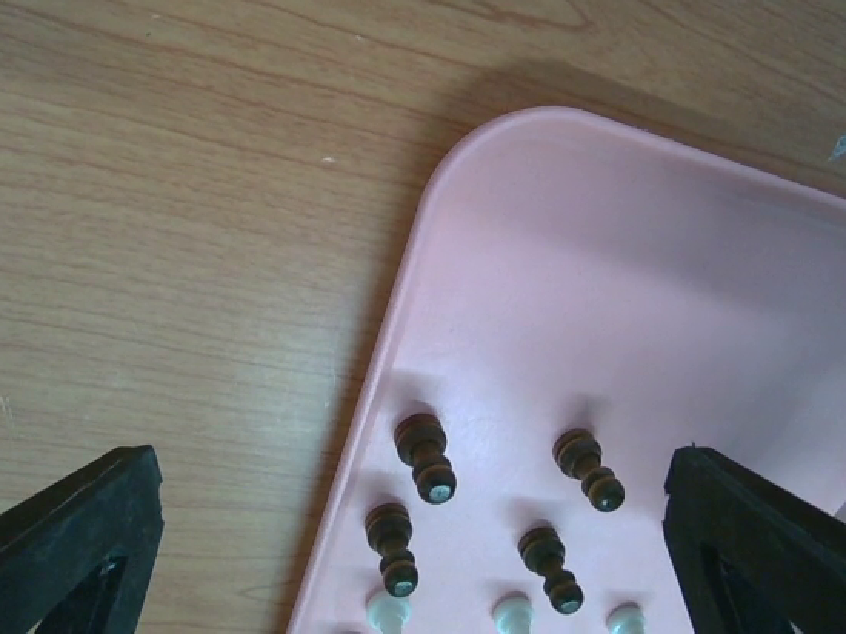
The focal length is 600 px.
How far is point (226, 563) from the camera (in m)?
0.197
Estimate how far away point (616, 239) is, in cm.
18.1
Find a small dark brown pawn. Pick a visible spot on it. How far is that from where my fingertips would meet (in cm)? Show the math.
Where the fingertips would meet: pixel (414, 484), depth ≈ 9.5 cm
Small dark brown pawn: pixel (577, 453), depth ≈ 19.7 cm
Ahead = object depth - fingertip depth = 19.7 - 9.5 = 10.2 cm
Right of the fingertips ≈ 5.4 cm
Down from the fingertips ≈ 2.6 cm
Distance = sqrt(ahead^2 + right^2 + down^2) = sqrt(10.2^2 + 5.4^2 + 2.6^2) = 11.8 cm
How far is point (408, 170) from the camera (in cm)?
16.4
